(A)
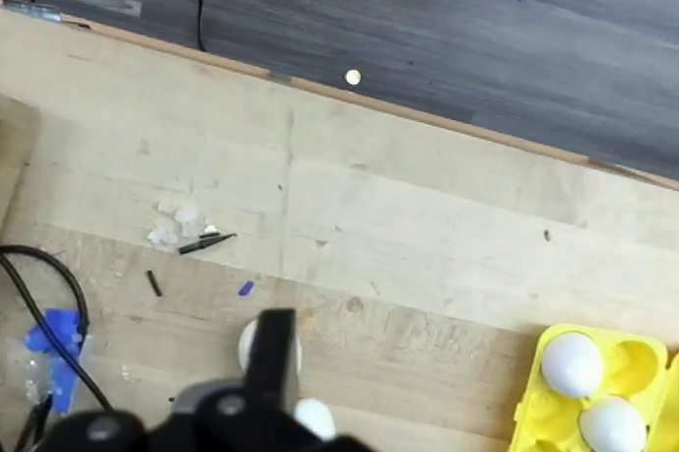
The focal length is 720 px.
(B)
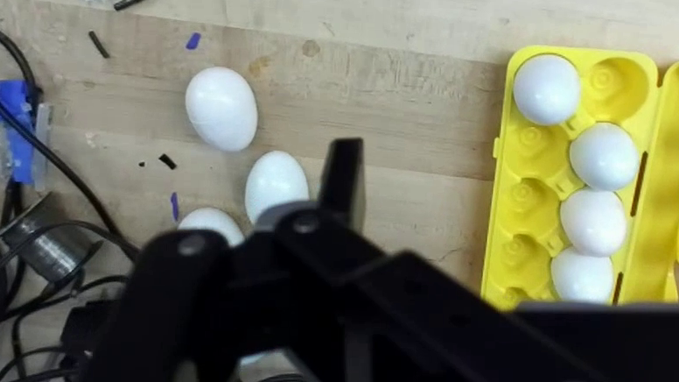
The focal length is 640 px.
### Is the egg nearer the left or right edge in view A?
Right.

